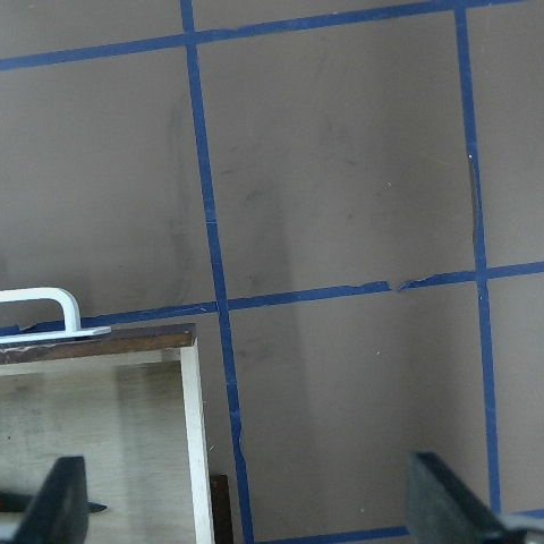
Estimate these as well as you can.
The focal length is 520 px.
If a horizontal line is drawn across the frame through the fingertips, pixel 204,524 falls below it.
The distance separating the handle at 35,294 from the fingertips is 22.2 cm.
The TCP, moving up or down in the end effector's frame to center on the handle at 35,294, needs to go 2.8 cm up.
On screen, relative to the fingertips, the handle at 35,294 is higher.
